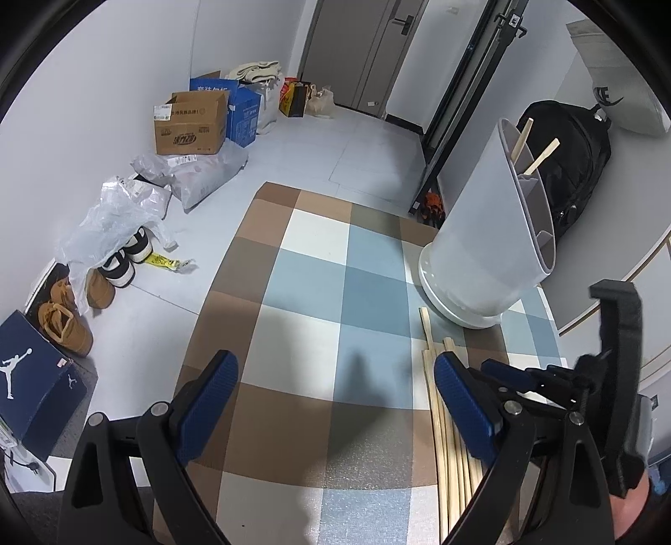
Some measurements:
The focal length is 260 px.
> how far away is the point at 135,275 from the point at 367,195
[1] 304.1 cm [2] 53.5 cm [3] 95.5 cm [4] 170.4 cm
3
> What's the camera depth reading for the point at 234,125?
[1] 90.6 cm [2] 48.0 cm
1
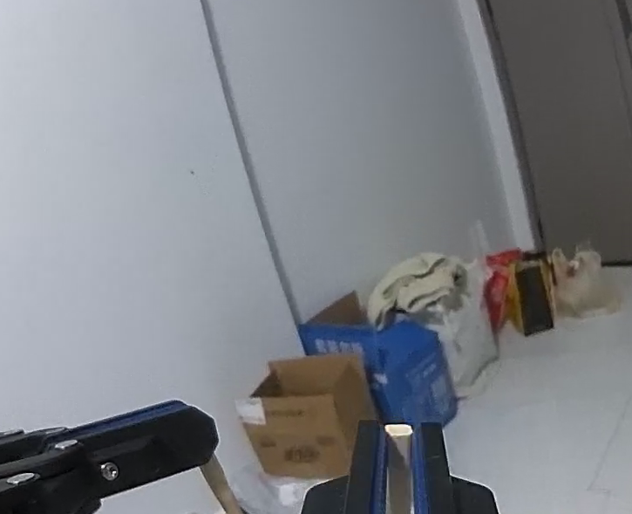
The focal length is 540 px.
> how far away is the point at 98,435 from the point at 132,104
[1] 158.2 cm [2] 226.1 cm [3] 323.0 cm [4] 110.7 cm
4
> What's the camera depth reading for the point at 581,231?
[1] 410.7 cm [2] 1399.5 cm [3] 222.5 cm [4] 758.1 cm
3
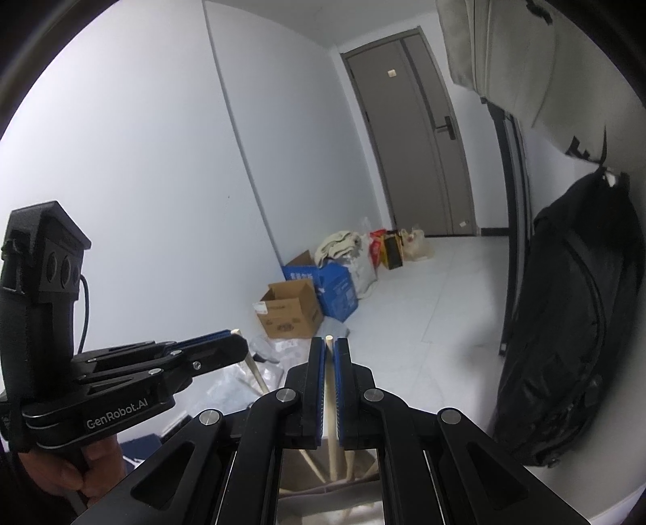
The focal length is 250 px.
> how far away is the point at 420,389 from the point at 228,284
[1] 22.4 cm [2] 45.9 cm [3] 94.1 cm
3
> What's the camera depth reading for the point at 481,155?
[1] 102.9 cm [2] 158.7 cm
2
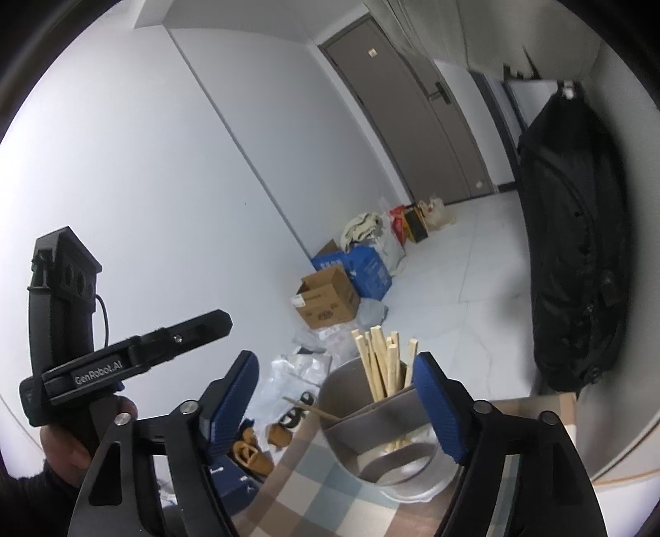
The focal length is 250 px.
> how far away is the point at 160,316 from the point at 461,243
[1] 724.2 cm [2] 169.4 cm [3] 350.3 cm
2
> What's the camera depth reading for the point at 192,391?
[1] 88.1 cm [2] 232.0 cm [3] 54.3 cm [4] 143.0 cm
1
